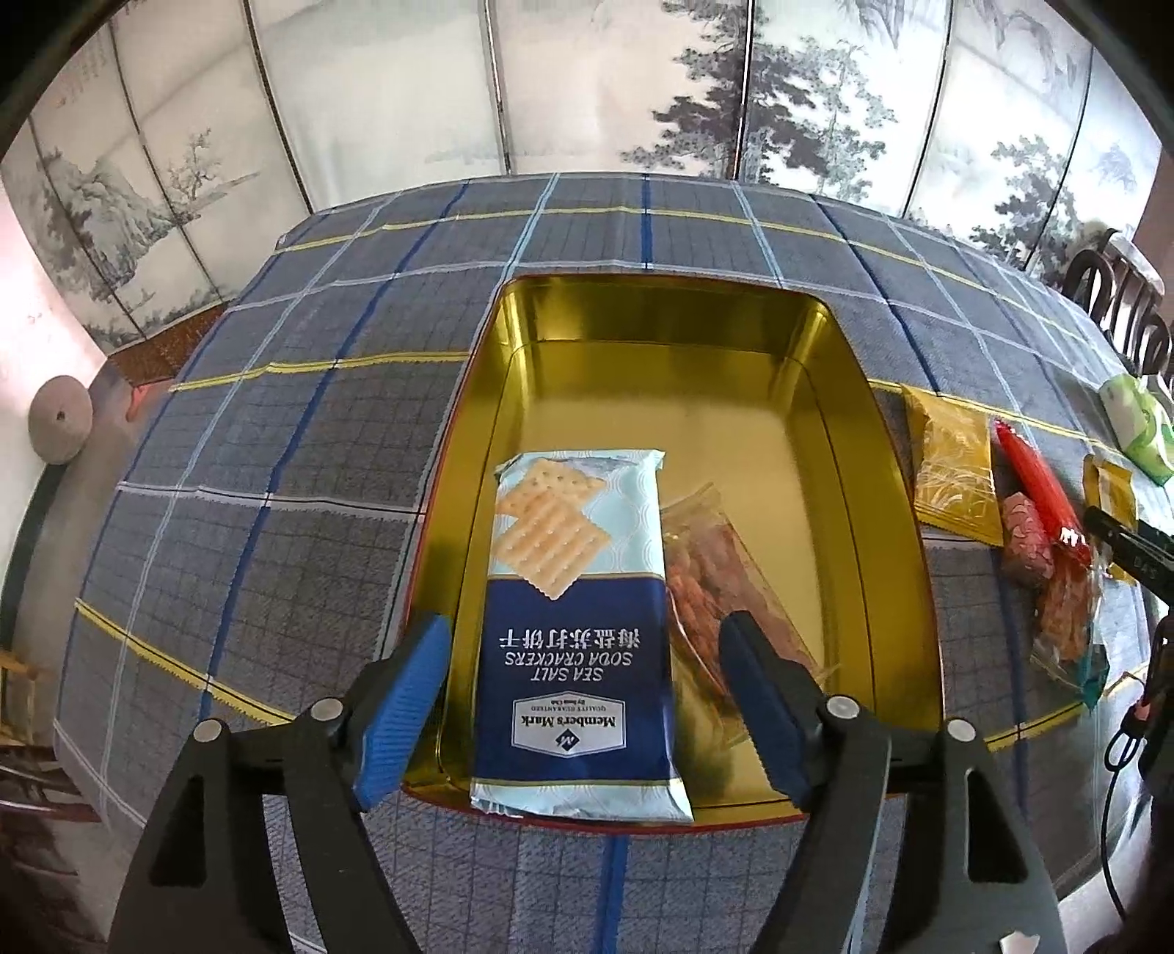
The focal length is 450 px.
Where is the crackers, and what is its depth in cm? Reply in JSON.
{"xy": [580, 624], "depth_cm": 12.2}
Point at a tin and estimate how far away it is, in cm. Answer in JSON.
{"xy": [844, 412], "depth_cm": 19.3}
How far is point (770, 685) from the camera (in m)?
0.081
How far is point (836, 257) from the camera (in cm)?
32.2
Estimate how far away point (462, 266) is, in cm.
31.8
